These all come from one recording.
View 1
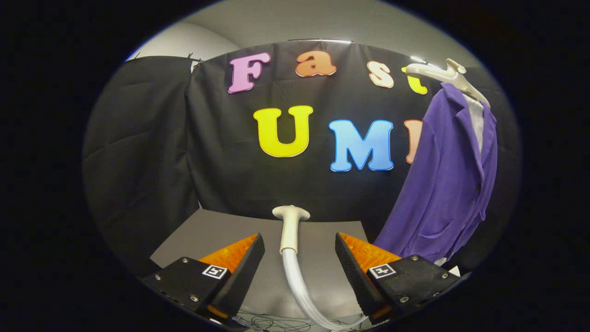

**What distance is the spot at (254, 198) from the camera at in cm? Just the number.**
86.1

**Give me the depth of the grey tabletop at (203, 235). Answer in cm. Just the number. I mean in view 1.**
33.0

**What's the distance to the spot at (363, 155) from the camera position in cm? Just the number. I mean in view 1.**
74.2

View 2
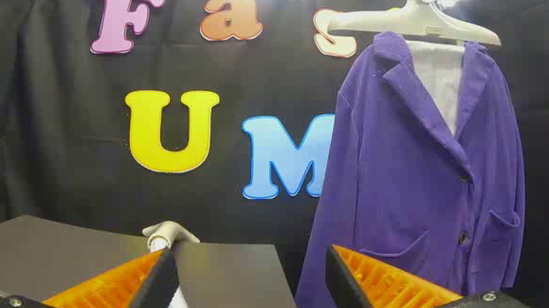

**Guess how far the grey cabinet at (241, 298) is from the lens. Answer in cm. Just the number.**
35.4

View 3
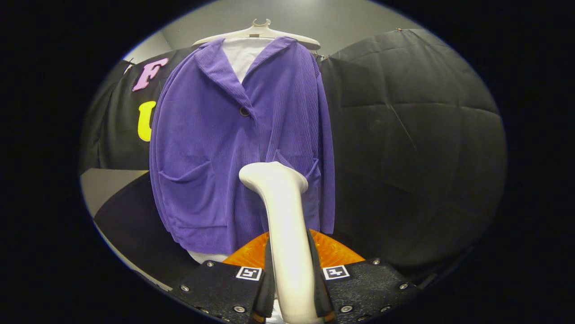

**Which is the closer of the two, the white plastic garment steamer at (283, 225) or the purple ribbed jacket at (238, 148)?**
white plastic garment steamer

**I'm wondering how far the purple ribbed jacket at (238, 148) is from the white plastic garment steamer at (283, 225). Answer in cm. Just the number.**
16.9

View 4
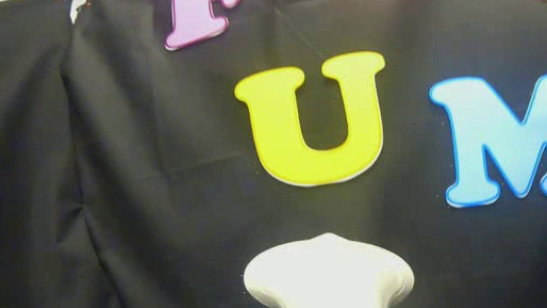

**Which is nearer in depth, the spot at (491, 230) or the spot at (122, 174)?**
spot at (491, 230)

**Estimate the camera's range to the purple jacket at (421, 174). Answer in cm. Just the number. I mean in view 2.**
47.1

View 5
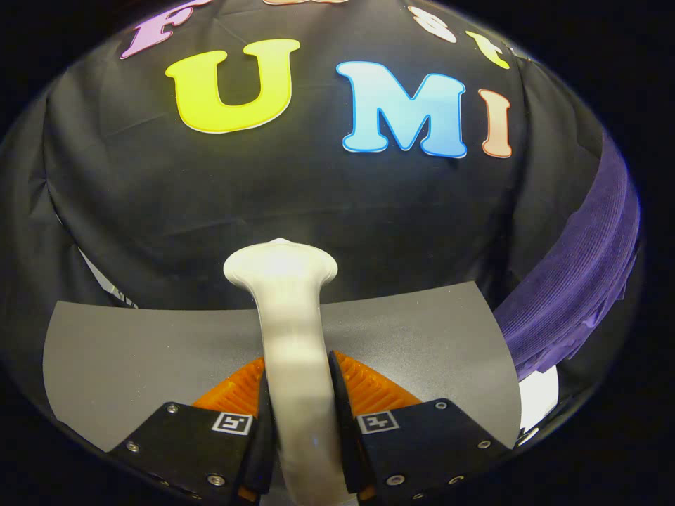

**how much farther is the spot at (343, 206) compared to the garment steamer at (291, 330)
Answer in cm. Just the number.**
49.3

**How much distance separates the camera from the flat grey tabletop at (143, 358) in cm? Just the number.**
12.6

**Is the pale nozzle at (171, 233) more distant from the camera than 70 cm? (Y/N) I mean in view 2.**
N

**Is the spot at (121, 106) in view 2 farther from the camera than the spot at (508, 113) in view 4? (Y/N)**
Y

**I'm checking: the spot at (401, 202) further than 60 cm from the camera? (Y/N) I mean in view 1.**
N

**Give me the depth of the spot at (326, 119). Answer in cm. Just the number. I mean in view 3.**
27.6

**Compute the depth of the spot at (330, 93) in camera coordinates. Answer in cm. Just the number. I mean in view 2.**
106.5

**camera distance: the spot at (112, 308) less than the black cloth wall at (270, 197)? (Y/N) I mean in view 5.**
Y

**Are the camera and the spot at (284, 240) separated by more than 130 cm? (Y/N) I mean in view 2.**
N

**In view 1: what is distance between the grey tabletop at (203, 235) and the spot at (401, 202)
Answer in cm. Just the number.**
52.7

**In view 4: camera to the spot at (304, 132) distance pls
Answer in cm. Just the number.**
75.1

